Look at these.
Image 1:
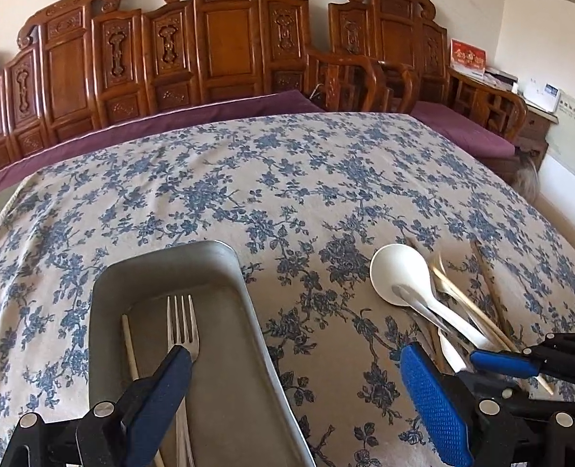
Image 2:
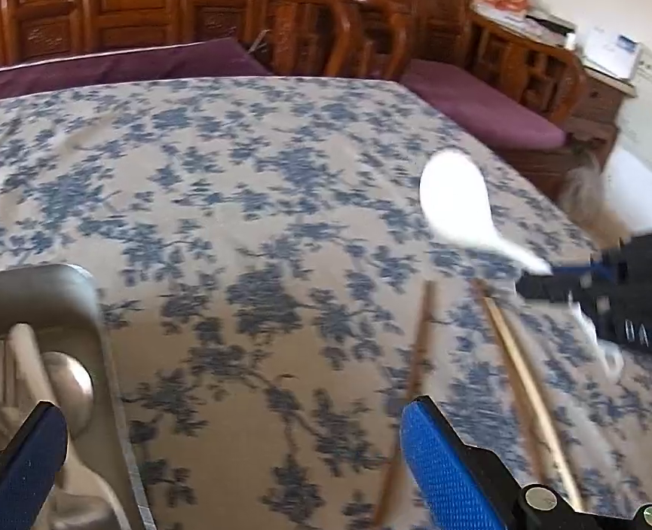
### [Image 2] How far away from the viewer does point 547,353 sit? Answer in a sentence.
Point 547,353 lies at roughly 345 millimetres from the camera.

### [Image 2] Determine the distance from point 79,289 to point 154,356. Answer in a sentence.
The actual distance between point 79,289 and point 154,356 is close to 62 millimetres.

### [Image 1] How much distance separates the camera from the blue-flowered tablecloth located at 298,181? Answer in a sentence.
The z-distance from the camera to the blue-flowered tablecloth located at 298,181 is 419 millimetres.

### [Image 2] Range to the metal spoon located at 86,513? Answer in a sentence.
The distance between the lens and the metal spoon located at 86,513 is 163 millimetres.

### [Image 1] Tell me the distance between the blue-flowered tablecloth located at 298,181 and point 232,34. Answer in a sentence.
The distance from the blue-flowered tablecloth located at 298,181 to point 232,34 is 1008 millimetres.

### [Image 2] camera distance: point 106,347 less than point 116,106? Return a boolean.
true

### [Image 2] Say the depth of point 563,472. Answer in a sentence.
The range from the camera to point 563,472 is 259 millimetres.

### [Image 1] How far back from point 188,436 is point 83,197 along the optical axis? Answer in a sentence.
The depth of point 83,197 exceeds that of point 188,436 by 236 millimetres.

